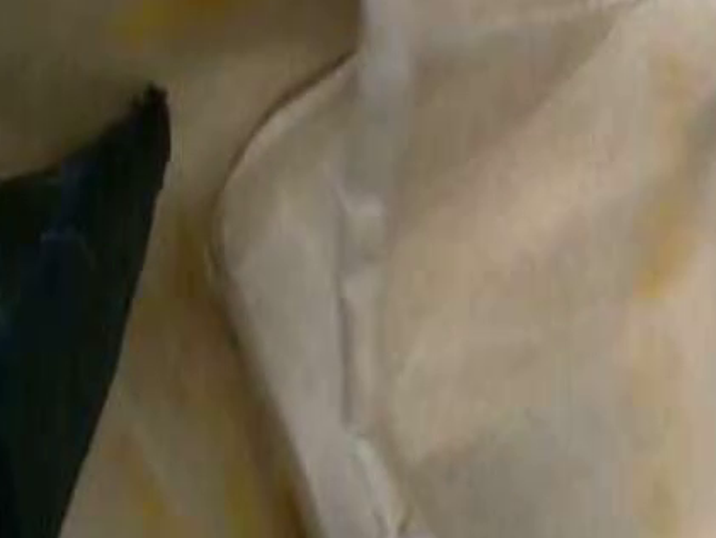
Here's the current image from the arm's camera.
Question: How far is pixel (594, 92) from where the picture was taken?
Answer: 16.7 centimetres.

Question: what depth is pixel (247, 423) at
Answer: 16.1 centimetres.

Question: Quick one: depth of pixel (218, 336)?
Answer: 16.0 centimetres.

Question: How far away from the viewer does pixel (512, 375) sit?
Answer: 17.5 centimetres.

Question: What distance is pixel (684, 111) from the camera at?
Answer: 17.0 centimetres.

